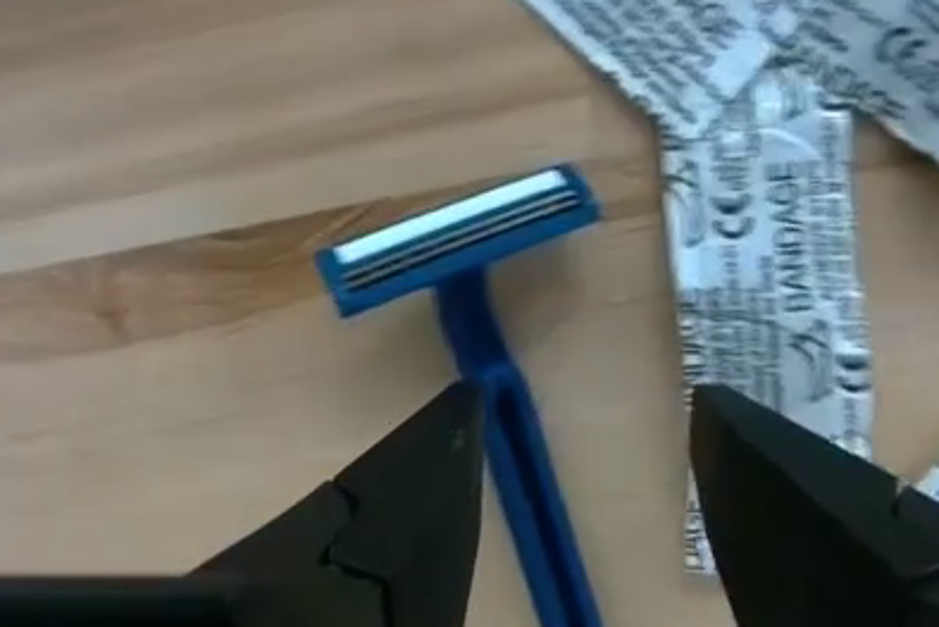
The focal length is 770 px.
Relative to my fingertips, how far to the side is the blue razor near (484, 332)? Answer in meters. 0.014 m to the left.
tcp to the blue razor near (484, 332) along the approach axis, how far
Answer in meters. That'd be 0.017 m.
